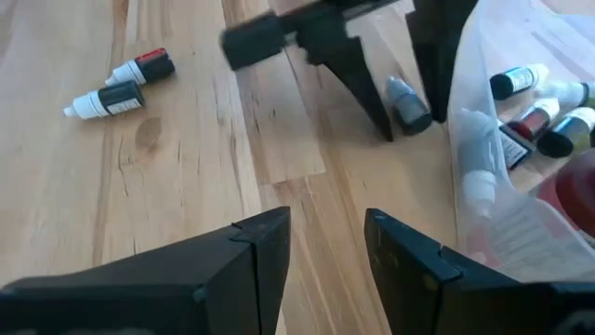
**I wonder which is closer to the gripper fingertips, the stray bottle at (515, 80) or the red cap at (575, 178).**
red cap

**Should the hand be moved left or right to match up with the white cap at (480, 182)?**
right

**How far does the hand need to go straight ahead to be even with the white cap at (480, 182) in centimetres?**
5.5

